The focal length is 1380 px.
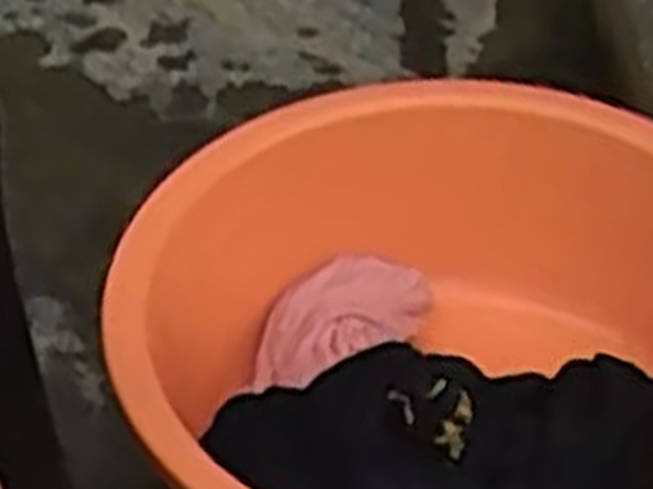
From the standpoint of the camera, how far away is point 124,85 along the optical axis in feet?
3.57

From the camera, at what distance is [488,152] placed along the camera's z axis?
80.2 centimetres

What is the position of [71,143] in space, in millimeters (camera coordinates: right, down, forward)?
(-182, -72, 1030)

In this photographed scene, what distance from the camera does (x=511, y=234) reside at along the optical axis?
0.82 m

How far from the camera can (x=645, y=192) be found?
2.550 ft

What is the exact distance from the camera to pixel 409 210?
82.4 cm

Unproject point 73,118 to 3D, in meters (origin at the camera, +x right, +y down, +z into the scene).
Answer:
(-0.185, -0.092, 1.053)

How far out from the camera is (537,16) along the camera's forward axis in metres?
1.19

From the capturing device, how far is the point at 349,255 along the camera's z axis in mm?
832

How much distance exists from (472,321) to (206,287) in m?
0.16

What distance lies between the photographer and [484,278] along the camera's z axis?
837mm

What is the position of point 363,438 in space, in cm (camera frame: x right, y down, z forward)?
(1.7, 8.7, 61.7)

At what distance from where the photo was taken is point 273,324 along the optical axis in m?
0.79

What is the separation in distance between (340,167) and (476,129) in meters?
0.08

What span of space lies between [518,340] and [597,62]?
31.0 cm
